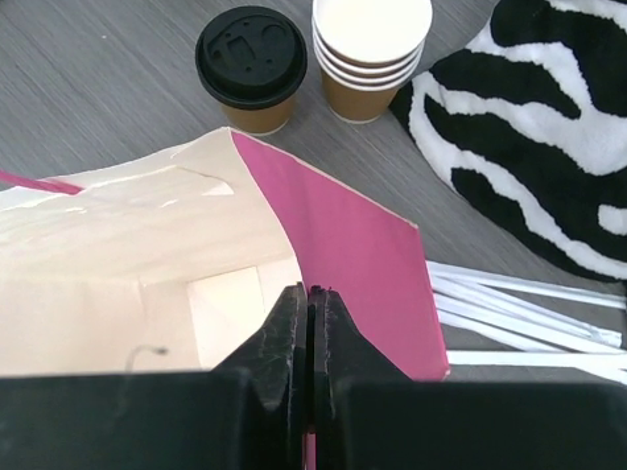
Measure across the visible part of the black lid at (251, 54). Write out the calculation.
Real size ≈ 8.3 cm
Edges: (251, 7), (251, 108)
Size in pixels = 108 − 7 = 101 px
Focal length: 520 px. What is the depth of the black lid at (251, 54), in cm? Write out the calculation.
Depth = focal length × real size / size in pixels = 520 × 8.3 / 101 = 42.7 cm
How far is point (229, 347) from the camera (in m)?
0.414
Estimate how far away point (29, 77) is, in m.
0.498
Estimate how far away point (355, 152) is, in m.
0.494
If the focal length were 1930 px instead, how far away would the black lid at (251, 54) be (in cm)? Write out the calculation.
Depth = focal length × real size / size in pixels = 1930 × 8.3 / 101 = 158.6 cm
